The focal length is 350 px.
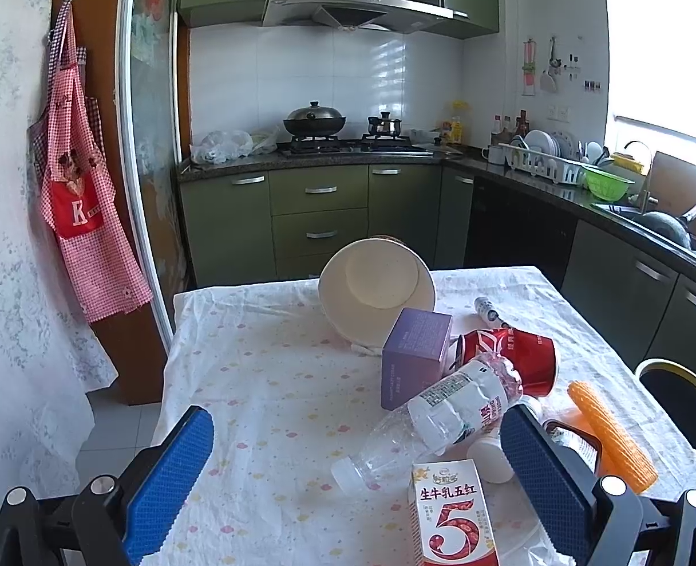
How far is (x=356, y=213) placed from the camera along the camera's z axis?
5.510 feet

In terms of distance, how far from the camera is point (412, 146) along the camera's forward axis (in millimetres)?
1820

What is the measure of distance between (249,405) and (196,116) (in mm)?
1889

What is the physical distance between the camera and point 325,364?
402mm

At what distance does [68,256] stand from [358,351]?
0.875 m

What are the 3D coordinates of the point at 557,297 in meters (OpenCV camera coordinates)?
(0.363, 0.017, 0.535)

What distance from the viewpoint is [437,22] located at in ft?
4.906

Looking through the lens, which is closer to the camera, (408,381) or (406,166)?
(408,381)

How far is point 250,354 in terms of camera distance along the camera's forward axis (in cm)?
41.7

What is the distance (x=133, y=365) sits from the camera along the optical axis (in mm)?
1070

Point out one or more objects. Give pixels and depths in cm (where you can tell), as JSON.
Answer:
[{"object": "clear bottle", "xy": [435, 415]}, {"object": "table", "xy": [252, 372], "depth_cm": 38.6}, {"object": "milk carton", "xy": [454, 535], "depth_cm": 18.3}]

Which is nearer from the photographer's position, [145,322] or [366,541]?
[366,541]

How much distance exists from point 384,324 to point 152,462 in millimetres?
352

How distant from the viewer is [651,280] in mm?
692

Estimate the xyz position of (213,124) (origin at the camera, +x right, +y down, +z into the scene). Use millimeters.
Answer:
(-753, -908, 1744)

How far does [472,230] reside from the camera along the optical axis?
1533mm

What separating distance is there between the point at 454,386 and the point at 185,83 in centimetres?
203.1

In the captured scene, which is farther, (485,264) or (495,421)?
(485,264)
